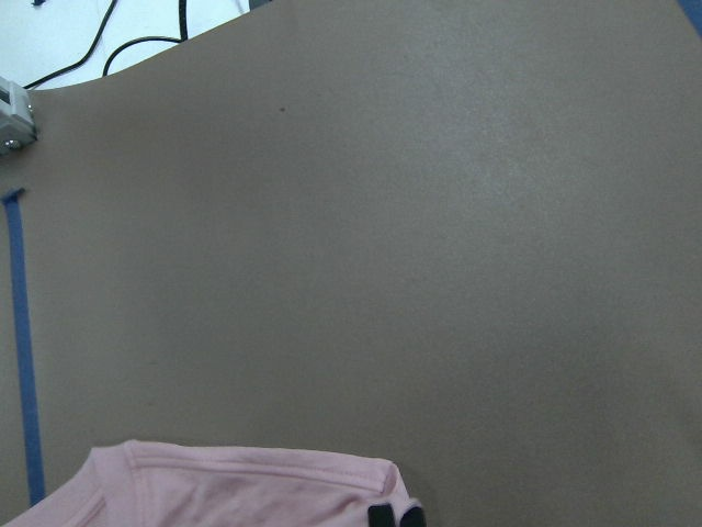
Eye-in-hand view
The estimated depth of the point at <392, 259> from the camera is 26 cm.
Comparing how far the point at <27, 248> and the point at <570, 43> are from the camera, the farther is the point at <27, 248>.
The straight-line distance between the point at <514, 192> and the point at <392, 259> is 7 cm.
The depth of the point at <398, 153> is 27 cm.
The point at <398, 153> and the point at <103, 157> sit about 19 cm from each other.
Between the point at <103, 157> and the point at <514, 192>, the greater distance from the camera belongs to the point at <103, 157>.
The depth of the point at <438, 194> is 26 cm.
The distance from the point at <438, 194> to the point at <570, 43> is 11 cm.
